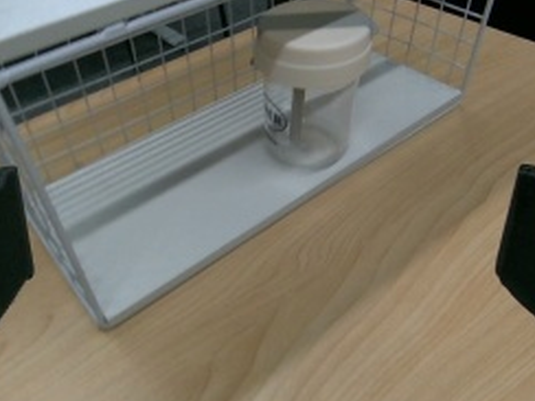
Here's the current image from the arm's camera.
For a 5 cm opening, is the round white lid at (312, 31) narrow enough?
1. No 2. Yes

1

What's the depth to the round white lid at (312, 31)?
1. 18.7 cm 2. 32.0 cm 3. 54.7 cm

2

